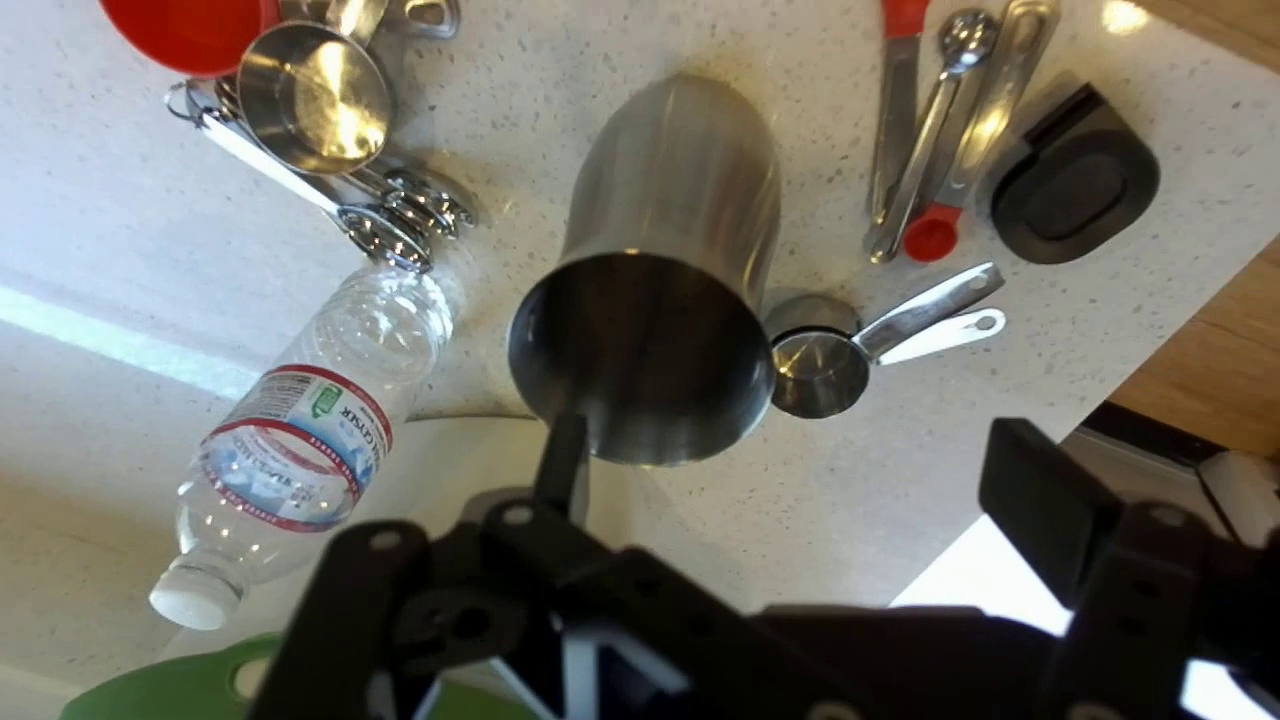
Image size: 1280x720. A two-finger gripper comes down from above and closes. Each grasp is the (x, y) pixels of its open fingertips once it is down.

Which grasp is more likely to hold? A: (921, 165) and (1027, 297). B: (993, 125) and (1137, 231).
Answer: B

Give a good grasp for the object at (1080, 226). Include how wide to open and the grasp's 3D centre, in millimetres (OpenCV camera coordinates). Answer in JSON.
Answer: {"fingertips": [[994, 131], [1137, 225]], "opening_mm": 81, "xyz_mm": [182, -79, 317]}

